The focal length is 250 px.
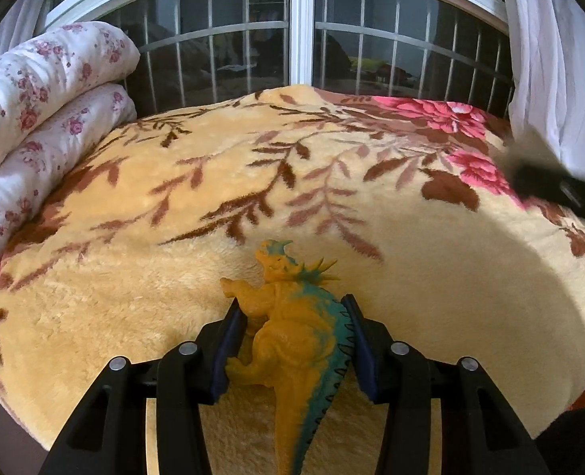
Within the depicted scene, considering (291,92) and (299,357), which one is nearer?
(299,357)

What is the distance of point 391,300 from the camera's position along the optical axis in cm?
12.9

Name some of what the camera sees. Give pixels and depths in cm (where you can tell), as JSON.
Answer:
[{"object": "barred window", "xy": [301, 36]}, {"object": "yellow plush blanket", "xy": [173, 283], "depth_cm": 13.7}, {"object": "folded white floral quilt", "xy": [33, 115]}]

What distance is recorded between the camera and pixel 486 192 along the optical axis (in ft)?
0.883

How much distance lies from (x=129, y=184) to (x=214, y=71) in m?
0.560

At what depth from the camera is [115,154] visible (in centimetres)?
30.4

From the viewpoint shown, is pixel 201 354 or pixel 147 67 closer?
pixel 201 354

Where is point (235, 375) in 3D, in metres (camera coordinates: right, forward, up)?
(-0.020, 0.075, -0.048)

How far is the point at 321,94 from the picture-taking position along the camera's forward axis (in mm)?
523

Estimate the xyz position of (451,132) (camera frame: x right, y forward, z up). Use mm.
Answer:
(363, 440, 244)

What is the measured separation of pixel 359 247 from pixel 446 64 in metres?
0.840

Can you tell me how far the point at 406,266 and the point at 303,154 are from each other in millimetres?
200

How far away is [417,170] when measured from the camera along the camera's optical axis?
292 millimetres

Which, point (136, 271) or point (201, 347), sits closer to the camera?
point (201, 347)

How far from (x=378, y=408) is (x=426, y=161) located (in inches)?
13.26

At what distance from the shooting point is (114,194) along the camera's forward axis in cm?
24.2

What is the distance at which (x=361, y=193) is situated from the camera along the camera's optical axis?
249 millimetres

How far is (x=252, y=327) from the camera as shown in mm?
104
